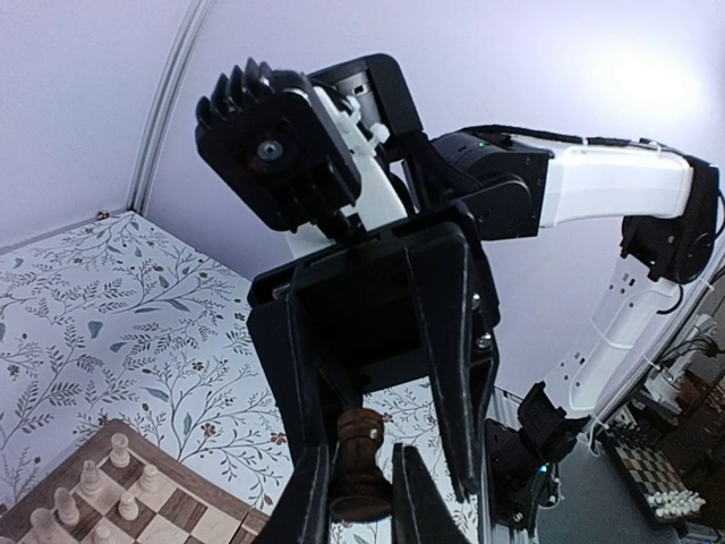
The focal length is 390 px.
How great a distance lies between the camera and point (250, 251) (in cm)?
67.2

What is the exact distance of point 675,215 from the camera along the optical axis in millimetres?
264

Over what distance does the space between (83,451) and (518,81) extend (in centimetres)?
69.3

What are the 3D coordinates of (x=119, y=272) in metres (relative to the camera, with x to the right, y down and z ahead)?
(-0.342, 0.009, 0.479)

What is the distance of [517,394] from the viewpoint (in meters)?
0.683

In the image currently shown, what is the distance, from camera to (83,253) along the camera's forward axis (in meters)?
0.468

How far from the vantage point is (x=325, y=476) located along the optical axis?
8.0 cm

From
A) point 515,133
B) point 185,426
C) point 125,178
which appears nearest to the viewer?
point 515,133

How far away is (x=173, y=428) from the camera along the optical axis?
32.6cm

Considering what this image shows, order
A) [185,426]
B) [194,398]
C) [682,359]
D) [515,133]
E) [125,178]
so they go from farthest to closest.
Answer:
1. [682,359]
2. [125,178]
3. [194,398]
4. [185,426]
5. [515,133]

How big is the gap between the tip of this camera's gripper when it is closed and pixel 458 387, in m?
0.034

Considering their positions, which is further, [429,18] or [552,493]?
[429,18]

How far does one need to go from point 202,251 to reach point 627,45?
83.7 centimetres

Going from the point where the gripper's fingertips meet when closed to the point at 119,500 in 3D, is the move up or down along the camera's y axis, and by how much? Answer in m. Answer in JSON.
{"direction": "down", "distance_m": 0.124}

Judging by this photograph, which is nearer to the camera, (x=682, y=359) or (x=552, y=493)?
(x=552, y=493)

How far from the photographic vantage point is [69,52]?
0.366m

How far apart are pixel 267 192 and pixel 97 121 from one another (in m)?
0.578

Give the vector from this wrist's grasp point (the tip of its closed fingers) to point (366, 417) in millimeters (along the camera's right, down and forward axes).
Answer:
(2, -10, 8)

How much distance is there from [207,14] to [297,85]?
0.672 m

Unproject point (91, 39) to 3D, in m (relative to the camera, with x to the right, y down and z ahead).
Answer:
(-0.378, -0.320, 0.388)

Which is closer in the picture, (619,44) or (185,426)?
(185,426)

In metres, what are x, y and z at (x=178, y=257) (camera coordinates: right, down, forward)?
(-0.295, -0.014, 0.584)

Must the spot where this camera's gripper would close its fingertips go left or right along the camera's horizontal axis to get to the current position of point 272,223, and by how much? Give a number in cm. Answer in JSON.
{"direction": "left", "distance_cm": 3.0}

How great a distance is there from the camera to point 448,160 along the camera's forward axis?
0.230 metres

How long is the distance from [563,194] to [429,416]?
39.5 cm

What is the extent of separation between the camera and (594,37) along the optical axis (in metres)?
0.459

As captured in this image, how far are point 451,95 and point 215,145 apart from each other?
1.719ft
